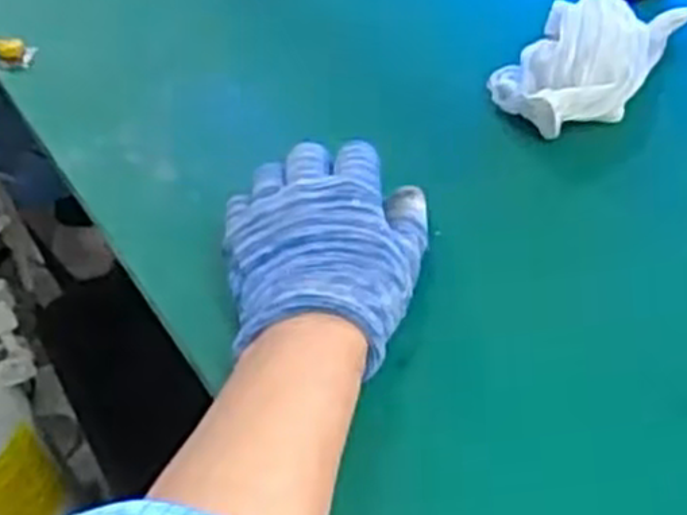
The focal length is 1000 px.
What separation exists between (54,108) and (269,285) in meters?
0.275

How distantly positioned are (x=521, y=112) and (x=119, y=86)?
26.9 centimetres

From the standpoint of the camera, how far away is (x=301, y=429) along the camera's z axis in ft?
1.225

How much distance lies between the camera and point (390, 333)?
46.4 cm

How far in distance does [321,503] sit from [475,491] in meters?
0.082

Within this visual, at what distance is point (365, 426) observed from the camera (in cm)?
44.2

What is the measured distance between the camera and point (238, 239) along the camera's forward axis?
19.04 inches

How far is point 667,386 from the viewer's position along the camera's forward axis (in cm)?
43.6

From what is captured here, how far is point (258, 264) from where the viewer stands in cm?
47.4

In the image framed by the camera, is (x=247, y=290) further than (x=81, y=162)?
No

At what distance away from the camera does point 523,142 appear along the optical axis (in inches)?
22.17

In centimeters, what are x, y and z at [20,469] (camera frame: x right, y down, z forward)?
(-32.9, 22.1, 108.5)

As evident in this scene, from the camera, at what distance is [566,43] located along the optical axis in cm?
55.7

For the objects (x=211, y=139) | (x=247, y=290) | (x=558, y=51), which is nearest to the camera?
(x=247, y=290)

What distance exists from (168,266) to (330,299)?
0.136 meters

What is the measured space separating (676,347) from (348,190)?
17.1 cm

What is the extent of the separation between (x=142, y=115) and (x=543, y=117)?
25.4cm

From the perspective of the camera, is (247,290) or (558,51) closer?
(247,290)

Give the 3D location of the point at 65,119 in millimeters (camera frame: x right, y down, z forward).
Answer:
(-171, -86, 659)

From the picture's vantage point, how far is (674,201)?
1.680 feet

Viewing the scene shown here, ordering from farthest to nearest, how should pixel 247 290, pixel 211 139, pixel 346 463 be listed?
pixel 211 139
pixel 247 290
pixel 346 463

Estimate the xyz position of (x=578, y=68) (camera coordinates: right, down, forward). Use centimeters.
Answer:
(13.2, -10.7, 55.3)
